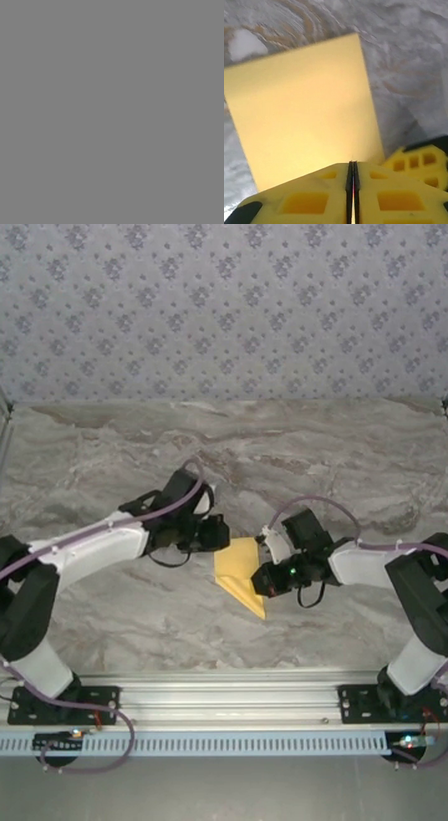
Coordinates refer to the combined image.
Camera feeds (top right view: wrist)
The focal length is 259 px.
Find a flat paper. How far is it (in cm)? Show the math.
Position in the image: (301, 106)
Endpoints: (236, 130), (371, 96)
Span in the image = √((371 - 236)² + (130 - 96)²) = 139 px
Physical span ≈ 9.8 cm
Distance = focal length × physical span / span in the image = 259 × 9.8 / 139 = 18.3 cm
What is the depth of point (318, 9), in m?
0.174
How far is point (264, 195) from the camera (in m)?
0.066
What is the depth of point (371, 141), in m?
0.201
